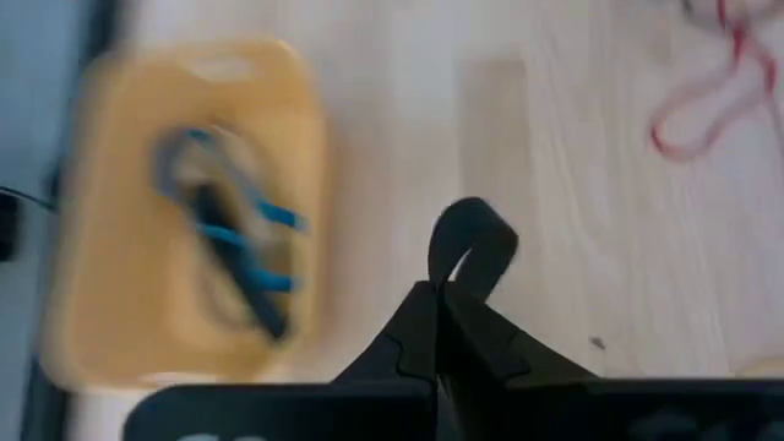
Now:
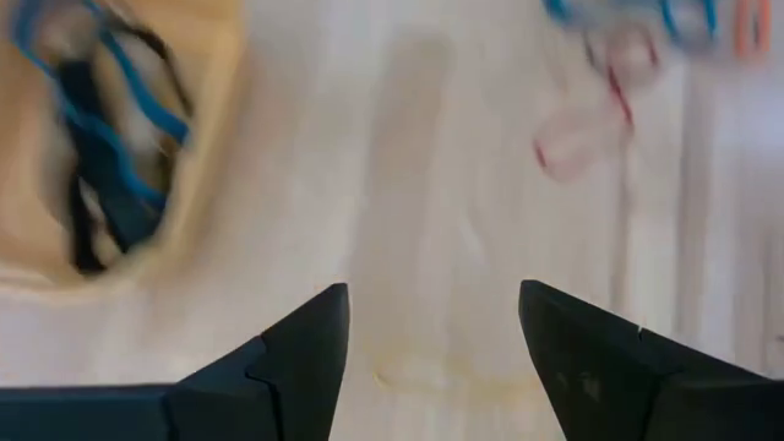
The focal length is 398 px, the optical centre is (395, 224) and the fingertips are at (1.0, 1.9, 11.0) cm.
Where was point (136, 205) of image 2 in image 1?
[271, 295]
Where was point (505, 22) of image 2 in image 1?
[577, 14]
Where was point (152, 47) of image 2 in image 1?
[255, 151]
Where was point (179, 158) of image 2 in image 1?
[295, 240]
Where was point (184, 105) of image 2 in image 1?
[288, 190]
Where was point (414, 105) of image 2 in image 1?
[498, 127]
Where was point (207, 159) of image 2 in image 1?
[319, 230]
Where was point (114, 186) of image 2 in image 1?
[251, 283]
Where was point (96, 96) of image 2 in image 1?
[218, 208]
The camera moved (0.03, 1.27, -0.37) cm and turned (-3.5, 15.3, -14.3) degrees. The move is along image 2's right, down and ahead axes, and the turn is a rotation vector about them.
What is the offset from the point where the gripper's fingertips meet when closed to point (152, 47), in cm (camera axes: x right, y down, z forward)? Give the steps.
Same point in image 1: (255, 151)
Lens distortion: small, but the shift is too small to rely on once the turn is undone
Depth by eye ≈ 24.9 cm
Right of the camera ≈ -15.4 cm
Down from the camera ≈ -11.3 cm
Offset = (right, down, depth) - fingertips = (-15.4, -11.3, 24.9) - (1.0, 1.9, 11.0) = (-16.4, -13.2, 13.9) cm
Would closing now pinch that exact spot? no
